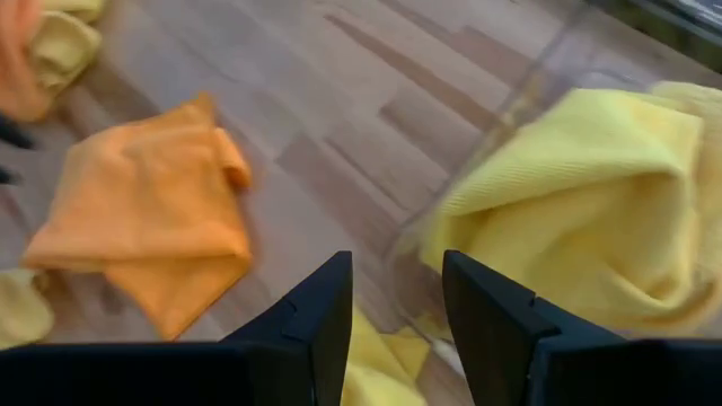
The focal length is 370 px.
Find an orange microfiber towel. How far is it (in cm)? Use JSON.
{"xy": [143, 226], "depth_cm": 31.7}
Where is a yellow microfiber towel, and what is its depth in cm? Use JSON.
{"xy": [584, 210], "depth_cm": 18.2}
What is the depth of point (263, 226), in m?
0.322
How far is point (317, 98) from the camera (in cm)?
33.9
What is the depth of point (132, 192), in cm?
33.1
